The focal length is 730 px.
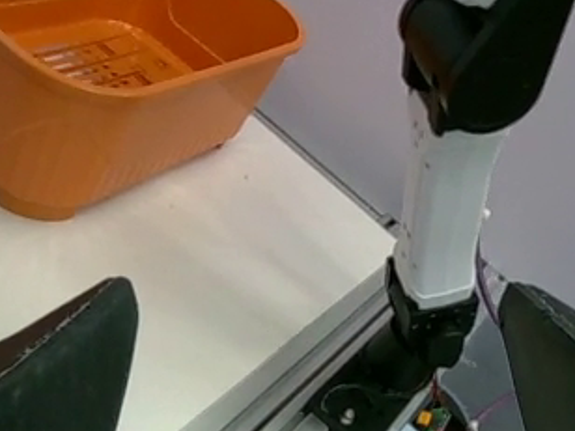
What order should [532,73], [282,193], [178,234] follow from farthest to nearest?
[282,193]
[178,234]
[532,73]

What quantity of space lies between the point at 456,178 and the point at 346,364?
262 millimetres

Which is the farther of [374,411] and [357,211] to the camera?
[357,211]

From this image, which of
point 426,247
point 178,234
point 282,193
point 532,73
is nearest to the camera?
point 532,73

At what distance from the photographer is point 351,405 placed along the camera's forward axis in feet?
2.154

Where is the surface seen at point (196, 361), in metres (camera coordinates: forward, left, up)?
(0.639, 0.077, -0.125)

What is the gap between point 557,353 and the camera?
0.111 metres

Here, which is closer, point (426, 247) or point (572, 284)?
point (426, 247)

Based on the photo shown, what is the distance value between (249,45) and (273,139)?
0.131 m

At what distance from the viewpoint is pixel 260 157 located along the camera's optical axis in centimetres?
90.8

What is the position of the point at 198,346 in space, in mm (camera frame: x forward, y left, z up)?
(652, 77, -115)

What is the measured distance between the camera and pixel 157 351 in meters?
0.627

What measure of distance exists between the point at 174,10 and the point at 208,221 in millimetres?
312

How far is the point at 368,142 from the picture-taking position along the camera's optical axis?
3.266 feet

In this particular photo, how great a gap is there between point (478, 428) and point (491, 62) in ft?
1.459

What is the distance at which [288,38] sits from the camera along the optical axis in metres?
0.840

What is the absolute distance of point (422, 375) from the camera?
67.2 centimetres

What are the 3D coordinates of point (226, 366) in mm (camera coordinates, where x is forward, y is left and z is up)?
(650, 52, -133)

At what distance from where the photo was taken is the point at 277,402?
64.6 cm

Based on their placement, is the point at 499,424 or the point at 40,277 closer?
the point at 40,277

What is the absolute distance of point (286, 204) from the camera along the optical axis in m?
0.864

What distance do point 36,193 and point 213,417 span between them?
0.809 feet

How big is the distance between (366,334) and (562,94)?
0.369 metres
